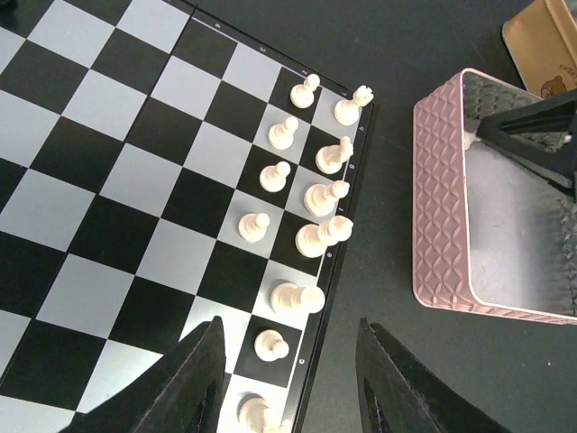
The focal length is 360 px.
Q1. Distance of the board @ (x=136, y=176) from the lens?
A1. 185 mm

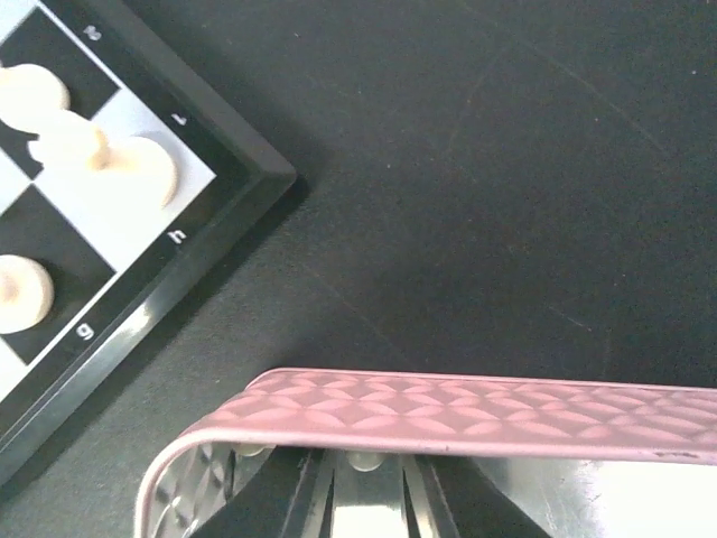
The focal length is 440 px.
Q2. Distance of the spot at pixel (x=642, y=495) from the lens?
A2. 105 mm

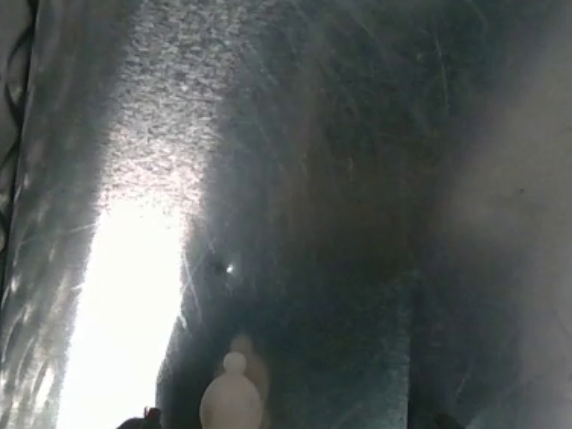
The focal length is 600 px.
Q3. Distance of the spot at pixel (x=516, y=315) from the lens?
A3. 92 mm

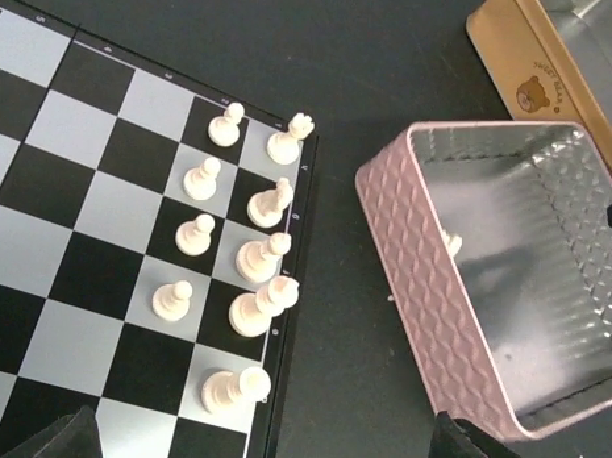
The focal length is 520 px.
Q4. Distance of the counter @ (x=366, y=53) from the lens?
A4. 375 mm

